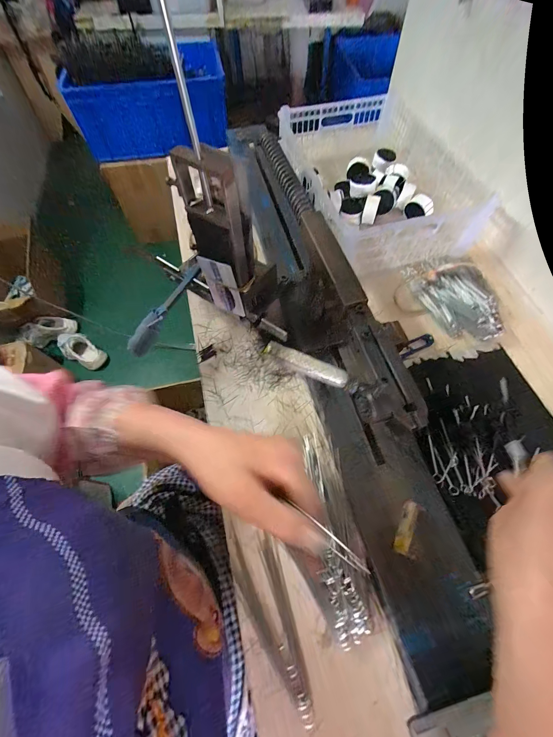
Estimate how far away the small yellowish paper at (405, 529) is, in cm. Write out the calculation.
Endpoints: (410, 500), (402, 555)
Real span ≈ 6.0 cm
Span in pixels = √((410 − 402)² + (555 − 500)²) = 56 px
Focal length ≈ 290 px
Depth = focal length × real span ÷ span in pixels = 290 × 6.0 ÷ 56 = 31.1 cm
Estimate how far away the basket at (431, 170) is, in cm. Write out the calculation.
Endpoints: (278, 113), (496, 205)
Real span ≈ 47.8 cm
Span in pixels = √((496 − 278)² + (205 − 113)²) = 237 px
Depth = focal length × real span ÷ span in pixels = 290 × 47.8 ÷ 237 = 58.5 cm
